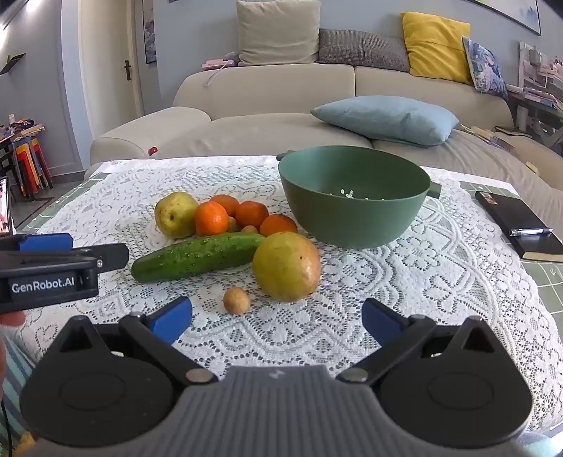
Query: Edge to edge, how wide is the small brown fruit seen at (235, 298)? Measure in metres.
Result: Just about 0.024 m.
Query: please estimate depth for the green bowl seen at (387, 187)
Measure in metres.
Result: The camera is 0.378 m from the green bowl seen at (387, 187).
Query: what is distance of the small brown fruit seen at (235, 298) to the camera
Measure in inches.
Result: Roughly 9.2 in from the viewpoint.
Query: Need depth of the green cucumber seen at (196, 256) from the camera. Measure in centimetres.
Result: Depth: 26.8 cm.
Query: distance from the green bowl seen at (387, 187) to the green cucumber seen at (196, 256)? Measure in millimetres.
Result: The distance is about 293 mm.
